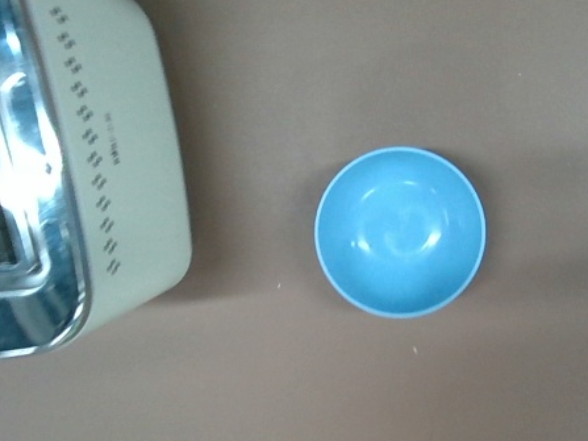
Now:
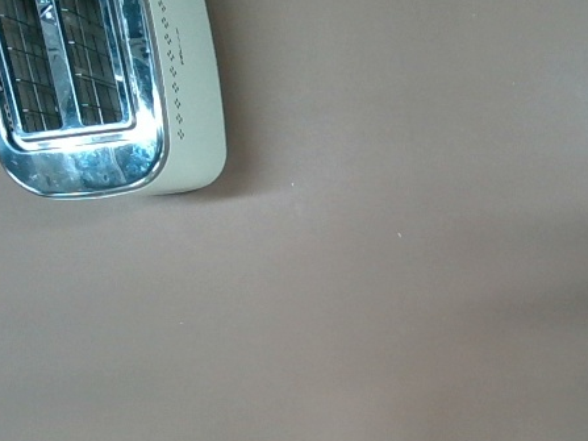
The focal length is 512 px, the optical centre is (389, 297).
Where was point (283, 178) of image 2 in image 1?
[268, 276]
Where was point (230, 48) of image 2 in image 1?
[197, 111]
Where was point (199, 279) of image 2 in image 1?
[165, 394]
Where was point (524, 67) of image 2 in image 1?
[586, 141]
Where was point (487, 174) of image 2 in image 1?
[531, 276]
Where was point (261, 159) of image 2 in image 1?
[239, 253]
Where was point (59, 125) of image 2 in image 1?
out of view
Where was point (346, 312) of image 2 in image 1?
[348, 436]
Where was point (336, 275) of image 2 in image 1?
[335, 394]
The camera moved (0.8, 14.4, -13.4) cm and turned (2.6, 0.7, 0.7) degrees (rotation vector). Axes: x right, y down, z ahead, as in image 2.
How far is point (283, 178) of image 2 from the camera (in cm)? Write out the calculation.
Match in image 1: (268, 276)
Lens distortion: small
With the camera's turn undone = (268, 276) rotated by (-2.6, -0.7, -0.7) degrees = (261, 301)
Shift in y = 301 − 178 = 123 px
Pixels from centre = 301 − 297 = 4 px
Depth = (focal length × move down − pixels from centre × move ahead) ÷ shift = (512 × 14.4 − 4 × (-13.4)) ÷ 123 = (7372.8 − (-53.6)) ÷ 123 = 7426.4 ÷ 123 = 60.4 cm
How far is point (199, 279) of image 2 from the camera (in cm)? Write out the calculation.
Match in image 1: (165, 394)
Lens distortion: small
With the camera's turn undone = (165, 394) rotated by (-2.6, -0.7, -0.7) degrees = (157, 422)
Shift in y = 422 − 279 = 143 px
Pixels from centre = 422 − 297 = 125 px
Depth = (focal length × move down − pixels from centre × move ahead) ÷ shift = (512 × 14.4 − 125 × (-13.4)) ÷ 143 = (7372.8 − (-1675)) ÷ 143 = 9047.8 ÷ 143 = 63.3 cm
